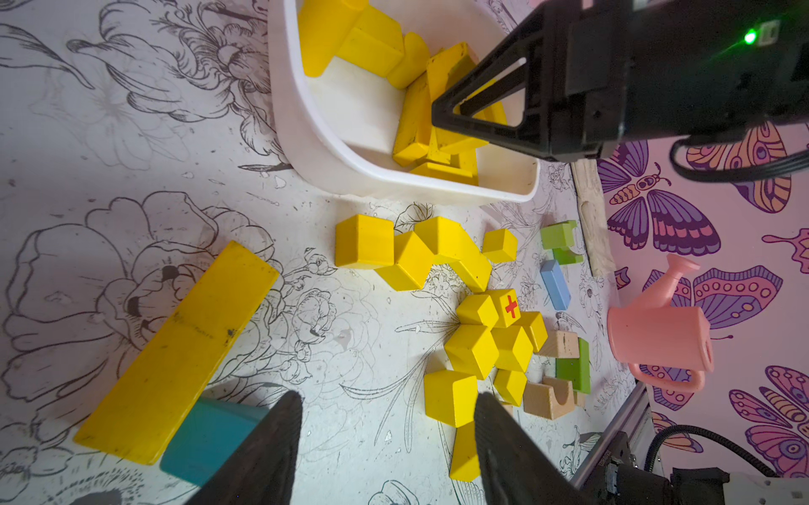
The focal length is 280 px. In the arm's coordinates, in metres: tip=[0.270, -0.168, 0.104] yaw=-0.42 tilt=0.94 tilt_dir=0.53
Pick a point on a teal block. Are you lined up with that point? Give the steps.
Teal block: at (206, 436)
Where the gripper would land if it went straight down: (288, 372)
Gap right in the image ≈ -0.039 m
Gap up in the image ≈ -0.022 m
Image right, in the arm's axes = (cos(yaw), sin(yaw)) = (cos(-0.42), sin(-0.42)) = (0.913, -0.408)
Image up, in the arm's axes = (-sin(yaw), cos(yaw)) = (0.408, 0.913)
Move = gap right × image right + gap up × image up = -0.039 × (0.913, -0.408) + (-0.022) × (0.408, 0.913) = (-0.045, -0.004) m
Target = tip + move = (0.270, -0.168) + (-0.045, -0.004) = (0.225, -0.172) m
Distance to move = √((-0.045)² + (-0.004)²) = 0.045 m
Lined up (within 0.02 m)? 0.045 ≥ 0.02, so no
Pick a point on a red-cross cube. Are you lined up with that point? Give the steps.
Red-cross cube: at (507, 305)
Where the gripper would land if it went straight down: (288, 372)
Gap right in the image ≈ 0.193 m
Gap up in the image ≈ 0.041 m
Image right, in the arm's axes = (cos(yaw), sin(yaw)) = (cos(-0.42), sin(-0.42)) = (0.913, -0.408)
Image up, in the arm's axes = (-sin(yaw), cos(yaw)) = (0.408, 0.913)
Move = gap right × image right + gap up × image up = 0.193 × (0.913, -0.408) + 0.041 × (0.408, 0.913) = (0.193, -0.041) m
Target = tip + move = (0.270, -0.168) + (0.193, -0.041) = (0.463, -0.209) m
Distance to move = √(0.193² + (-0.041)²) = 0.197 m
Lined up (within 0.02 m)? 0.197 ≥ 0.02, so no
